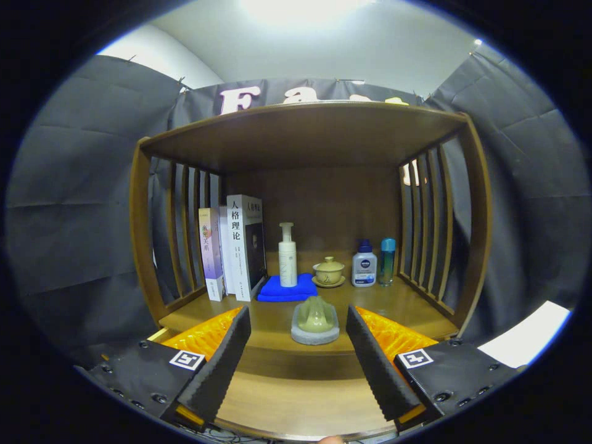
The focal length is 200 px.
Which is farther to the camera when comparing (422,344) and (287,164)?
(287,164)

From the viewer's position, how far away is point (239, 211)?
407 millimetres

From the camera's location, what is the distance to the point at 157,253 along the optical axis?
80.4 centimetres

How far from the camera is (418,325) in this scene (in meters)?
0.248

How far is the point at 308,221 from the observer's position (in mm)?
571

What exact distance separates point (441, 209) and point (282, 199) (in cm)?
41.5

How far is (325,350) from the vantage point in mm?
228

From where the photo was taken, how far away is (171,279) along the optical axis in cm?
84.0

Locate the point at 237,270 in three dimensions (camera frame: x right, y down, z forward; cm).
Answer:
(-12.7, 11.8, 40.9)

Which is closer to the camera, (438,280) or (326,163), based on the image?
(438,280)

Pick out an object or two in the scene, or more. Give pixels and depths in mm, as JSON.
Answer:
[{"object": "square black-and-white marker", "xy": [186, 359], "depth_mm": 57}, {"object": "countertop", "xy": [277, 320], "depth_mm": 326}, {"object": "pink book", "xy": [209, 253], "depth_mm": 399}]

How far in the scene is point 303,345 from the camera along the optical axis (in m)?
0.245

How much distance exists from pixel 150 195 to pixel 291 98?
3.463ft

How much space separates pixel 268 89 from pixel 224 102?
12.74 inches

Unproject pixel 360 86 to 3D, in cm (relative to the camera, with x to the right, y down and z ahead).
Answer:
(42.7, -107.7, 102.3)

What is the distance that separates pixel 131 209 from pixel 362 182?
0.560 meters

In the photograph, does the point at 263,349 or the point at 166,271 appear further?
the point at 166,271

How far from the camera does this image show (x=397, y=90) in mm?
997
